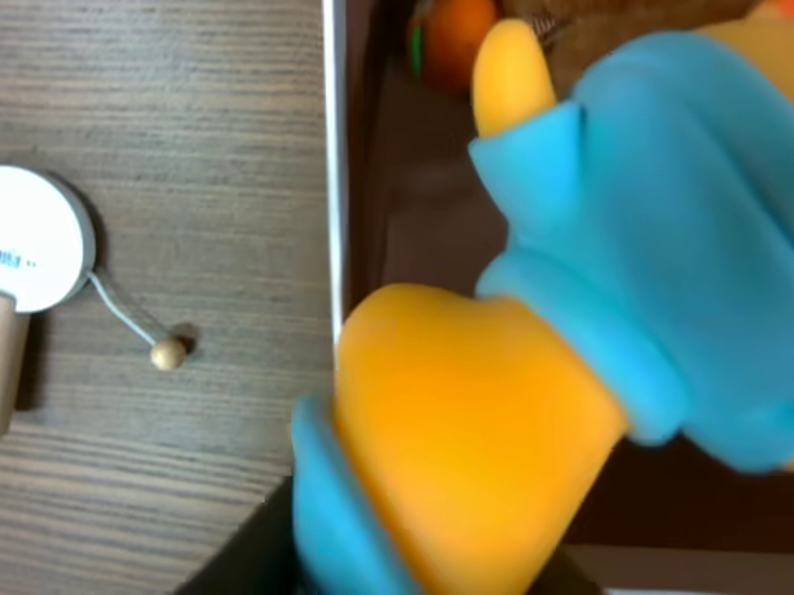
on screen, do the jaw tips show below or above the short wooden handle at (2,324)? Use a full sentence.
The jaw tips appear below the short wooden handle at (2,324) in the photo.
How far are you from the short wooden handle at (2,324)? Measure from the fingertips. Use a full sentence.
The Euclidean distance from the gripper fingertips to the short wooden handle at (2,324) is 16.9 cm.
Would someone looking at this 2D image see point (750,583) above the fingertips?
No.
